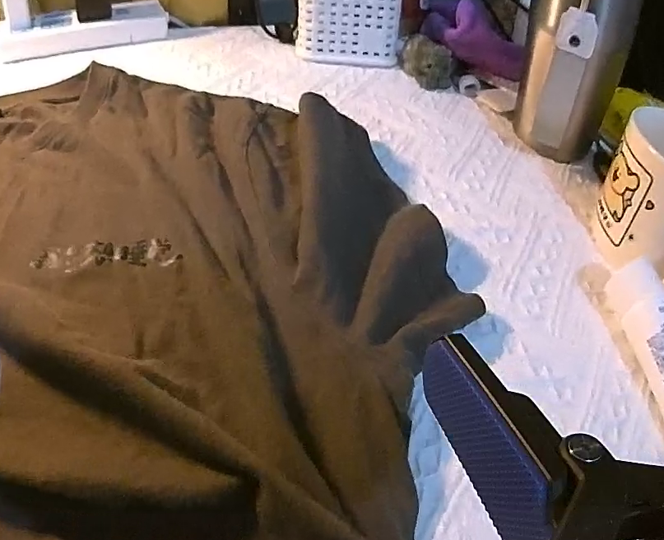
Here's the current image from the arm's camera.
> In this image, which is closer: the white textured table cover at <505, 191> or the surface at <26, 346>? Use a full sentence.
Depth-wise, of the white textured table cover at <505, 191> and the surface at <26, 346>, the nearer is the surface at <26, 346>.
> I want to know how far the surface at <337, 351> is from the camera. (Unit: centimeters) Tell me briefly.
The depth of the surface at <337, 351> is 22.2 cm.
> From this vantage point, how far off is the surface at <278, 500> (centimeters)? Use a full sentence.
From the viewpoint of this photo, the surface at <278, 500> is 16.7 cm away.
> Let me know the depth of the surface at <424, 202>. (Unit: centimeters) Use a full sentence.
The range from the camera to the surface at <424, 202> is 31.9 cm.
